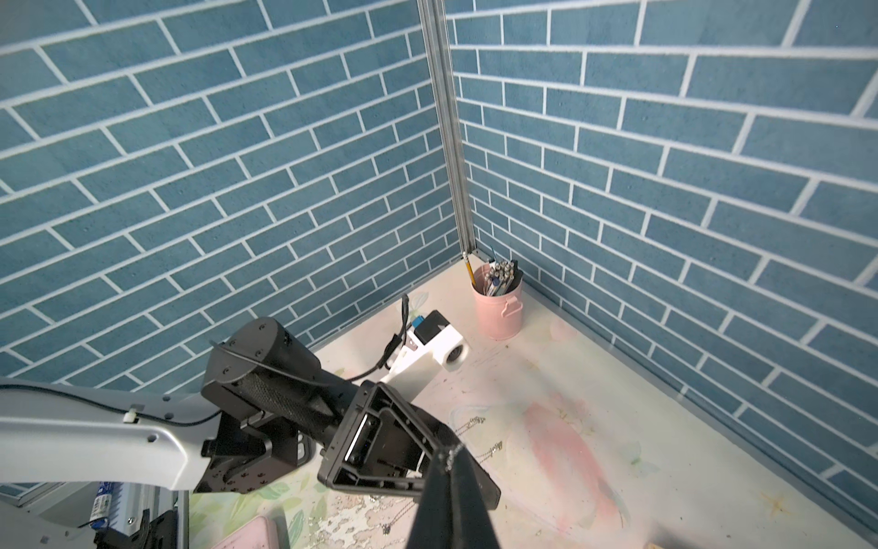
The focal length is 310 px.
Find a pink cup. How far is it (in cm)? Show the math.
Location: (498, 311)
Edge pixels: (475, 301), (522, 302)
Span in the image = √((522 - 475)² + (302 - 301)²) = 47 px
Actual span ≈ 8.5 cm
Depth = focal length · actual span / span in the image = 310 · 8.5 / 47 = 56.1 cm
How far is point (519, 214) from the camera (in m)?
0.64
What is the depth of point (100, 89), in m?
0.39
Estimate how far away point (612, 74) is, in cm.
36.5
